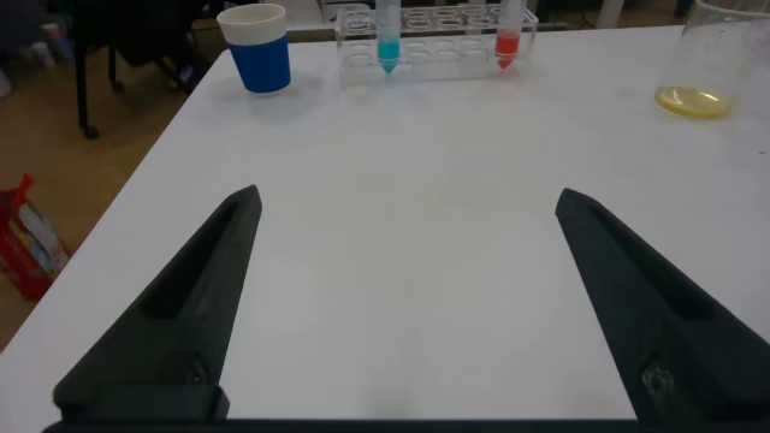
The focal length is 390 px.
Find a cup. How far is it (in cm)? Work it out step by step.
Position in the image: (258, 59)
Opposite edges: (231, 51), (286, 47)
Apparent size = sqrt((286 - 231)^2 + (51 - 47)^2) = 55 px
True size: about 6.2 cm
Distance from the camera = focal length * true size / apparent size = 390 * 6.2 / 55 = 44.0 cm
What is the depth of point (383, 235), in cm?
30.6
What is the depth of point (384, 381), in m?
0.222
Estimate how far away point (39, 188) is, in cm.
157.0
